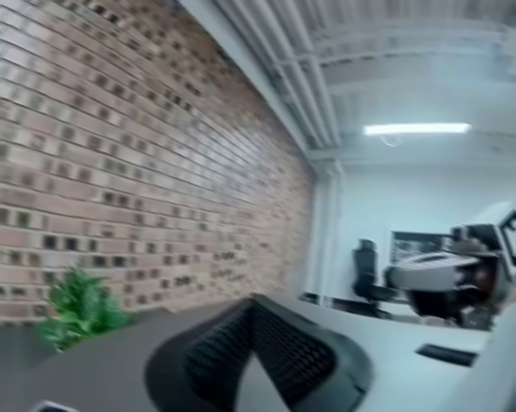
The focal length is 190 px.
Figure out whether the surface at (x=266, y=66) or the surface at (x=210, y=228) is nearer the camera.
The surface at (x=210, y=228).
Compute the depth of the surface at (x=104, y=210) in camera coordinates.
57.6 cm.
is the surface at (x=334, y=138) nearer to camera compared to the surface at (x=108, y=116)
No.
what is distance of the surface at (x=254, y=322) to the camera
10.1 cm.
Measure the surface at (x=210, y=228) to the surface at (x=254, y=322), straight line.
102.5 cm.
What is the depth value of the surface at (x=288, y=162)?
214.8 cm.
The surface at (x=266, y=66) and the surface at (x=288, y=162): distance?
107.0 cm.
